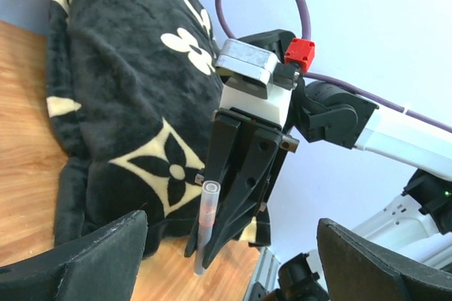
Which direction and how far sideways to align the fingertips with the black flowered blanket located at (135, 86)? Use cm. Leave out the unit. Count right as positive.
-14.7
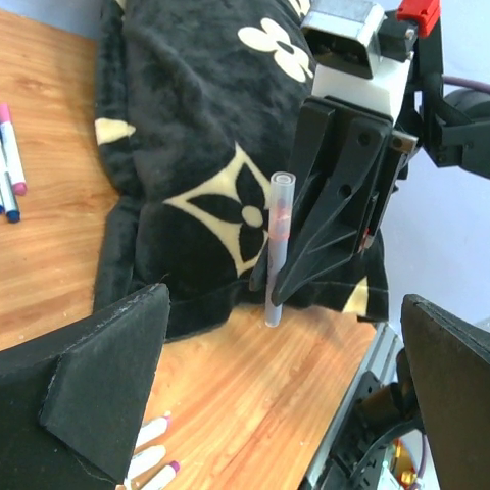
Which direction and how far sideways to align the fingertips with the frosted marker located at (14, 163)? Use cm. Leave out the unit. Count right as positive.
-26.2
